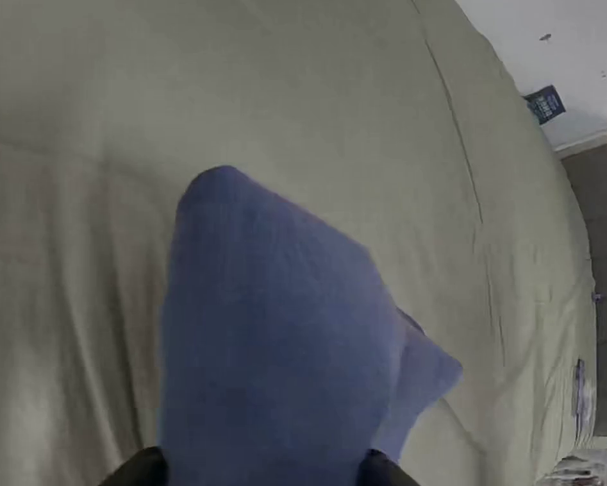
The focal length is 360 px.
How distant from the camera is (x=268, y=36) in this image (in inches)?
9.35

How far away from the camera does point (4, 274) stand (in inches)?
4.19

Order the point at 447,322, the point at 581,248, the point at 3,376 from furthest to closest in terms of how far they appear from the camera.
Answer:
the point at 581,248 > the point at 447,322 > the point at 3,376

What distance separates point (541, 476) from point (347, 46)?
784 mm

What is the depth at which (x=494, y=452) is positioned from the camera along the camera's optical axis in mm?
356

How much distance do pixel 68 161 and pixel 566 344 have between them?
973 millimetres

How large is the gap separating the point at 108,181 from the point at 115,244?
0.030 m

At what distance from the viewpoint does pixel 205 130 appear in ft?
0.605

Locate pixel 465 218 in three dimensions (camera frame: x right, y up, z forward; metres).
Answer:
(0.177, 0.029, 0.376)

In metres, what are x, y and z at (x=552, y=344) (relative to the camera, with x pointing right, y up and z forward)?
(0.500, -0.184, 0.601)

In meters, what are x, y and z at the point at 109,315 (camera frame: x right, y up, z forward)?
(-0.079, -0.029, 0.132)

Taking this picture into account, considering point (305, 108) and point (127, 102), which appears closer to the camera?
point (127, 102)

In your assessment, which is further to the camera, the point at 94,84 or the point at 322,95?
the point at 322,95

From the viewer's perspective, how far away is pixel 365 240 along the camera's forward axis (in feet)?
0.815

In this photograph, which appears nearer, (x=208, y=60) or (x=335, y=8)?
(x=208, y=60)

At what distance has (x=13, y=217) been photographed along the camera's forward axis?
11.3 centimetres

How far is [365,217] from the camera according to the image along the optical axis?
25.5cm

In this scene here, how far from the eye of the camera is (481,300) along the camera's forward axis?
36.5 cm

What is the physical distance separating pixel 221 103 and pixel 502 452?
0.496m

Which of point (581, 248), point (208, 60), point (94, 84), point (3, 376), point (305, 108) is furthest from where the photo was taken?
point (581, 248)

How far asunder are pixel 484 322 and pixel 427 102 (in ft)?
0.825

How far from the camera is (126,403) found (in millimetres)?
126

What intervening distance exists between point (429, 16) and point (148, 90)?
57.4 cm
